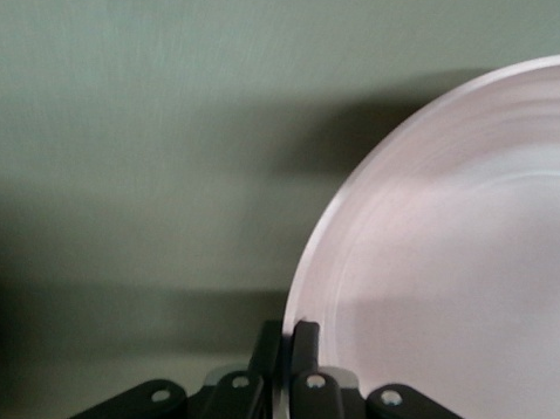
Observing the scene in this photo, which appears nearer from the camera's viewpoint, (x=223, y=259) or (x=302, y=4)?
(x=302, y=4)

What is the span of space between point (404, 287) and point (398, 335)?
0.065 ft

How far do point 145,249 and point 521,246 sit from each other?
0.483 ft

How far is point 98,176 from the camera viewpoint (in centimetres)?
18.2

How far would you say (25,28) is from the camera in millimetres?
171

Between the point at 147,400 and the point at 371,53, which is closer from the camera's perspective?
the point at 147,400

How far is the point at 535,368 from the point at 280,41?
162 millimetres

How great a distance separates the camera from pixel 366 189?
153 mm

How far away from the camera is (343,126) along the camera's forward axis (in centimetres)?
17.0

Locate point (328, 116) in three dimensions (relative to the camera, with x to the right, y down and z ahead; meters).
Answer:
(0.019, -0.035, 0.169)

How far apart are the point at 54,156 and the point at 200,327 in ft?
0.29

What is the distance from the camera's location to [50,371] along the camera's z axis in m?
0.21

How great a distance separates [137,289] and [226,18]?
11.3 centimetres

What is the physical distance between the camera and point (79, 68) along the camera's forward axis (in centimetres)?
17.3

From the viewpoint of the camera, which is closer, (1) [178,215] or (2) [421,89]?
(2) [421,89]

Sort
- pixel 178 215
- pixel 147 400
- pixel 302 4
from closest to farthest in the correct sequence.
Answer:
pixel 147 400 → pixel 302 4 → pixel 178 215

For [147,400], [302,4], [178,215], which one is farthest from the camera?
[178,215]

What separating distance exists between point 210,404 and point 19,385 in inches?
5.51

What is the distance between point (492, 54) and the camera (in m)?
0.16

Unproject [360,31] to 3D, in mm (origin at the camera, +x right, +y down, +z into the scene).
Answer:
(29, -65, 160)

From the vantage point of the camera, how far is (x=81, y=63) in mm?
172

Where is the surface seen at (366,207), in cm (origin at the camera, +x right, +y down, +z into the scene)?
(3.0, -0.1, 15.8)

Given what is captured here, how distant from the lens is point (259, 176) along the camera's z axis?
0.580ft
